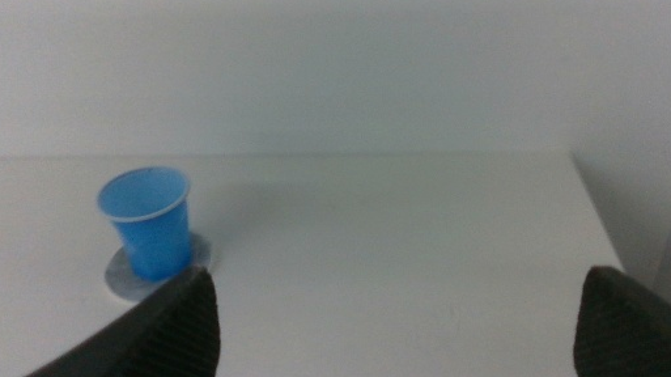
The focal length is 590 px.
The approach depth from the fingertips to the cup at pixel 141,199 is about 0.35 m.
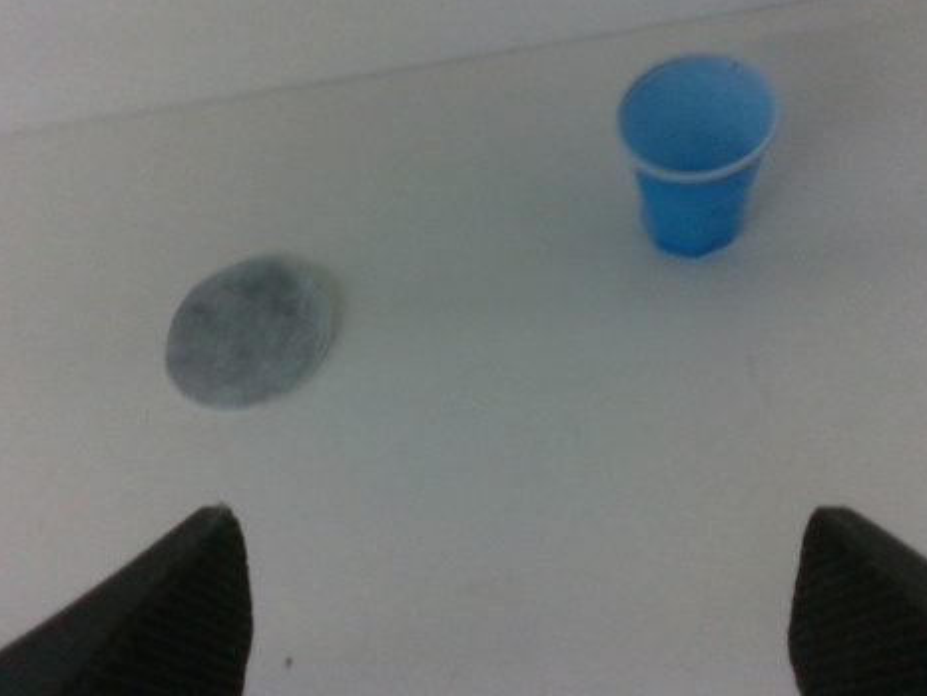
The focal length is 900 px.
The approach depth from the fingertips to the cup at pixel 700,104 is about 0.33 m.
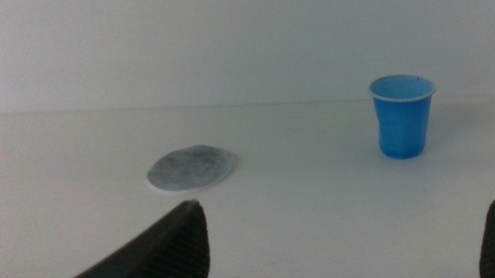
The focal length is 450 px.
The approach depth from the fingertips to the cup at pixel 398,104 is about 0.33 m.
